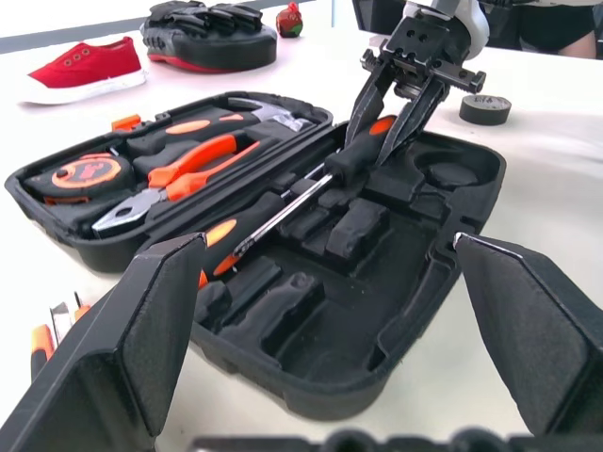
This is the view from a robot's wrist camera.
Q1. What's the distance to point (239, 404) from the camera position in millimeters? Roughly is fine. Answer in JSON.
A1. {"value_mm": 159}

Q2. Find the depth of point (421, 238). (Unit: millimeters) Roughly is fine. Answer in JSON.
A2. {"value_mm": 227}

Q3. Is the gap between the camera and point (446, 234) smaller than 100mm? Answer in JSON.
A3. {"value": false}

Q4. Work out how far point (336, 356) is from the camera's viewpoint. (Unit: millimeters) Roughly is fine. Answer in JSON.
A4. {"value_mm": 160}

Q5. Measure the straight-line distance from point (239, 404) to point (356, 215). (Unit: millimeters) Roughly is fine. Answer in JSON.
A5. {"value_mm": 120}

